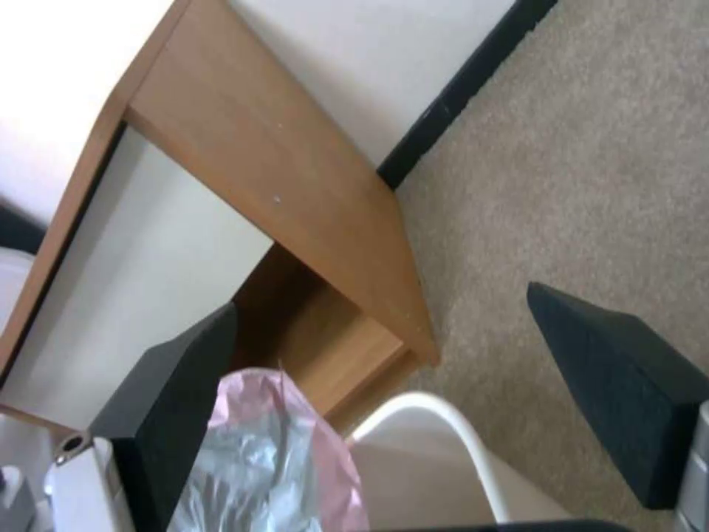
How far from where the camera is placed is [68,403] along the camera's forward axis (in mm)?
435

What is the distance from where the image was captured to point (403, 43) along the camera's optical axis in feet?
1.946

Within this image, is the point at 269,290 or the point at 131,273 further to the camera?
the point at 269,290

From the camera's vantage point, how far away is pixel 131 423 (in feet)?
0.236

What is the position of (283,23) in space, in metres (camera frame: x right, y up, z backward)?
(-0.113, 0.275, -0.552)

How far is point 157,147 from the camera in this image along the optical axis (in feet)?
0.952

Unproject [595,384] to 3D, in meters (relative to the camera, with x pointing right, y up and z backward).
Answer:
(0.060, -0.023, -0.090)

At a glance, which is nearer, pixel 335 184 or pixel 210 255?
pixel 210 255

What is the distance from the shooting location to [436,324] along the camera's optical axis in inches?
21.07

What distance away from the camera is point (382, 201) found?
644 mm

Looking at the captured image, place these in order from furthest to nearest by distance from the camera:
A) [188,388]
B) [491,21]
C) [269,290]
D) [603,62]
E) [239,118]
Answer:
[269,290] → [491,21] → [603,62] → [239,118] → [188,388]

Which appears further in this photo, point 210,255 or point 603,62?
point 603,62

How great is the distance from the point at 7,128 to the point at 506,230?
0.782 metres

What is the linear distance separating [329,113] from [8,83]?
19.11 inches

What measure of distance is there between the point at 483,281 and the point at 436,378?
0.121 metres

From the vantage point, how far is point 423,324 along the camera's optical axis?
1.684 feet

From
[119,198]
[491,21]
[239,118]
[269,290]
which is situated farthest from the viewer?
[269,290]

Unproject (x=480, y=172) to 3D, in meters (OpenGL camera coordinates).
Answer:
(0.197, 0.108, -0.579)

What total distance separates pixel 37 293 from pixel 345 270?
29.3 cm

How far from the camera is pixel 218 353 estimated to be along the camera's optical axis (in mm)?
109

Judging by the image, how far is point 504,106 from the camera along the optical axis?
1.930 ft

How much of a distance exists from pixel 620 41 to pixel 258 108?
0.481 m

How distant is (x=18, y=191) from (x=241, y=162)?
21.56 inches
